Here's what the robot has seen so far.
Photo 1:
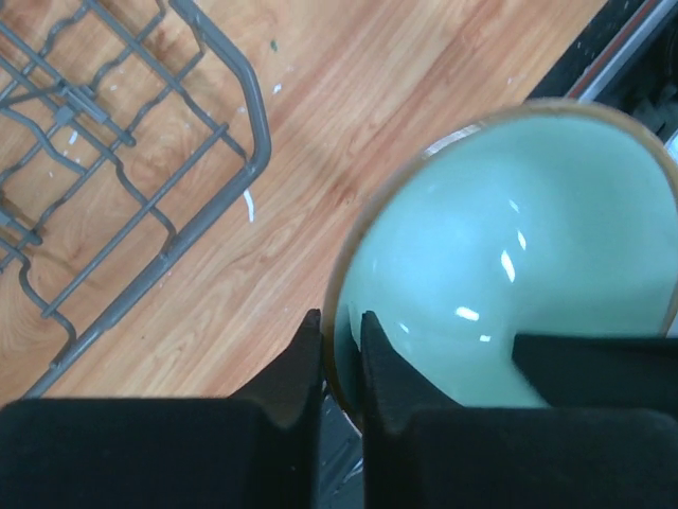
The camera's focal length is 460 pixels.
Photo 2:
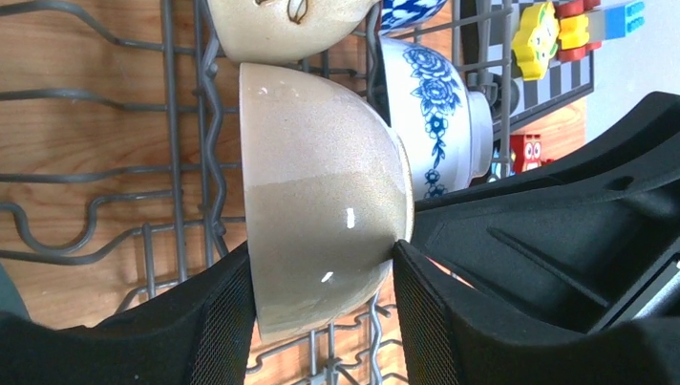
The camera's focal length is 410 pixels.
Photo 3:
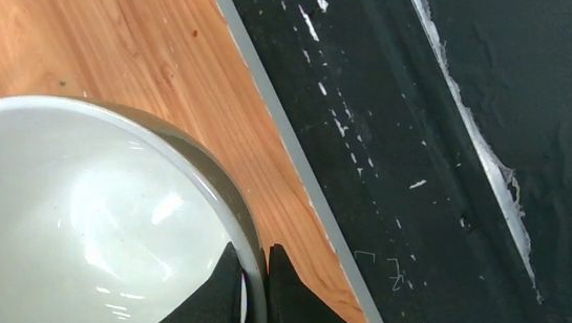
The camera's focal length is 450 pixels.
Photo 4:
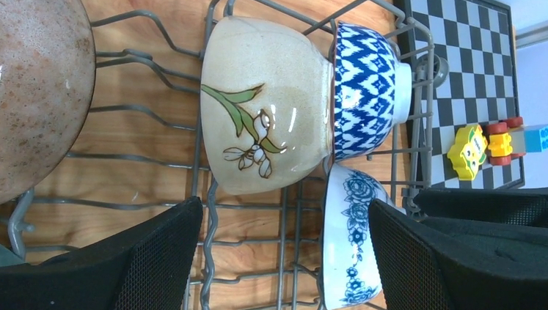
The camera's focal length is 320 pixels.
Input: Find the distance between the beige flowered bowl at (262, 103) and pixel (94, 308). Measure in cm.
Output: 11.6 centimetres or so.
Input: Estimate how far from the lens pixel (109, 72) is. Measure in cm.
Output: It's about 21.8 centimetres away.
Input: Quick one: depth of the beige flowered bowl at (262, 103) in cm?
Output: Roughly 16.1 centimetres from the viewpoint.
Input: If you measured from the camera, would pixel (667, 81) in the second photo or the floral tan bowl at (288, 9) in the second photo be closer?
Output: the floral tan bowl at (288, 9) in the second photo
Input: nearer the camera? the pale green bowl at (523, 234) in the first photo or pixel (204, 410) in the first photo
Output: Pixel (204, 410) in the first photo is closer to the camera.
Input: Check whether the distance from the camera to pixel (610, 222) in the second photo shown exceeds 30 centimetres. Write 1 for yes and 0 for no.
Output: 0
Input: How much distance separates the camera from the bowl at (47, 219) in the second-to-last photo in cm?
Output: 15.9 centimetres.
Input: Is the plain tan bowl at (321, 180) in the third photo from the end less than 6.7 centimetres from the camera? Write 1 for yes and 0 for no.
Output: 0
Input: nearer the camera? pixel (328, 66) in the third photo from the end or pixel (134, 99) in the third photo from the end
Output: I'd say pixel (134, 99) in the third photo from the end.
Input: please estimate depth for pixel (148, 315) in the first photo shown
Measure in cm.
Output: Its depth is about 31.1 centimetres.
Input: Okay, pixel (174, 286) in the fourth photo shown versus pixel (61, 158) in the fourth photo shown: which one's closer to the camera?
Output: Pixel (174, 286) in the fourth photo shown is the nearer one.
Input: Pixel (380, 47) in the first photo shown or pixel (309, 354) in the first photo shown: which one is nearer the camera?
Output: Pixel (309, 354) in the first photo shown is closer to the camera.
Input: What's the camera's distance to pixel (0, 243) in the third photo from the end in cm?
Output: About 15.8 centimetres.
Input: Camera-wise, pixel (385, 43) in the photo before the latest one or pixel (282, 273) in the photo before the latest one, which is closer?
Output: Pixel (282, 273) in the photo before the latest one, I think.
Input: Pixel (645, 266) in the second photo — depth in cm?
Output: Pixel (645, 266) in the second photo sits about 14.3 centimetres away.
